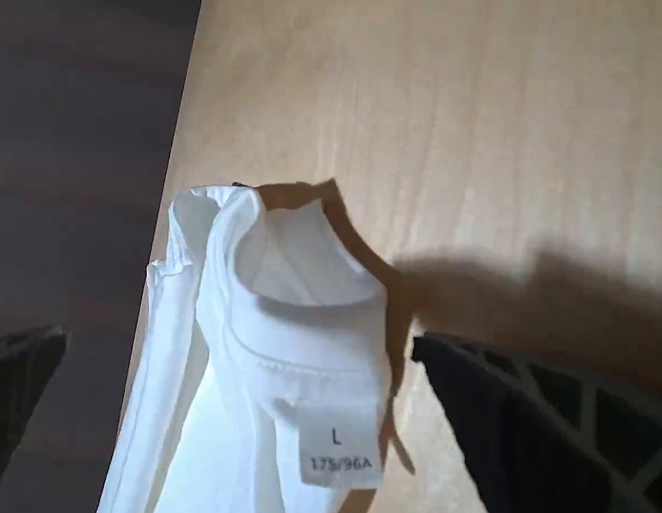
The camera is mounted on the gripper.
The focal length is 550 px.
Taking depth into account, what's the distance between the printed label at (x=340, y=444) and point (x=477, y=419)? 2.4 inches
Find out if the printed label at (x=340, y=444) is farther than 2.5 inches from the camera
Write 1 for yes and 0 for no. 1
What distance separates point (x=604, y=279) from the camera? 4.2 inches
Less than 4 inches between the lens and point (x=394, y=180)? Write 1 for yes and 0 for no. 0
